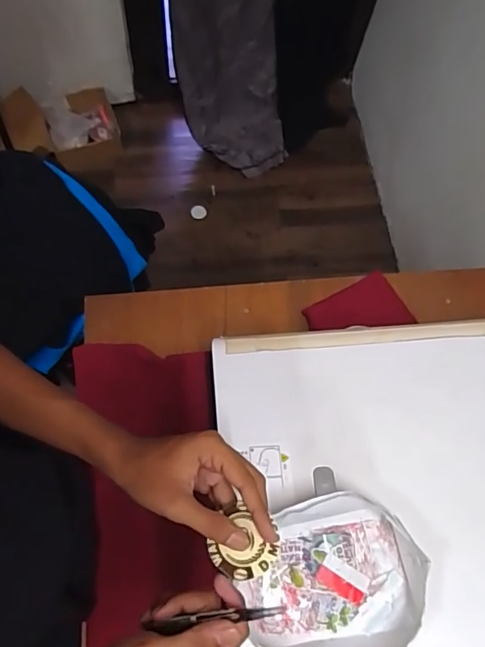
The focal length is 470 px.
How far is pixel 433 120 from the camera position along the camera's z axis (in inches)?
72.76

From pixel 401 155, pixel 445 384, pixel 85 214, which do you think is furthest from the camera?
pixel 401 155

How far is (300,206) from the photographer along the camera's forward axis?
1.95 metres

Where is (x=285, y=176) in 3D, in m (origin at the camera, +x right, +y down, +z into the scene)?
(0.161, -0.578, 1.968)

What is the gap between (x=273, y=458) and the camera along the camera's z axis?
558 mm

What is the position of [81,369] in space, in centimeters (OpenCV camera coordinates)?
(-25.9, 7.3, 72.9)

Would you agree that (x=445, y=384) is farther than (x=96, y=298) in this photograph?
No

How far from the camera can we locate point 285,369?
0.61 m

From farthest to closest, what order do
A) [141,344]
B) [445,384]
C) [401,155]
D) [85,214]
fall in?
[401,155]
[85,214]
[141,344]
[445,384]

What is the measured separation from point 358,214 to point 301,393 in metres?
1.46

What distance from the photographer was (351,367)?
2.023 feet

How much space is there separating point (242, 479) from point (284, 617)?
0.733 ft

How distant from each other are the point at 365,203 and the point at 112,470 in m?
1.77

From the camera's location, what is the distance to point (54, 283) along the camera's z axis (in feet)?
3.13

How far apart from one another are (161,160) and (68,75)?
1.626ft

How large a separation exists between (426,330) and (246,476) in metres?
0.37

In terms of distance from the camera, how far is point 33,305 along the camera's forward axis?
949 millimetres

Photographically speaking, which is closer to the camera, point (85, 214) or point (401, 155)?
point (85, 214)

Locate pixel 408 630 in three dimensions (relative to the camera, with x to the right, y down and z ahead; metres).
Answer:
(0.171, 0.319, 0.487)

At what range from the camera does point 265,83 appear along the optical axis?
192.2 cm

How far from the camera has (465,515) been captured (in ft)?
1.80

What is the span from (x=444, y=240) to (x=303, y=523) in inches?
61.83
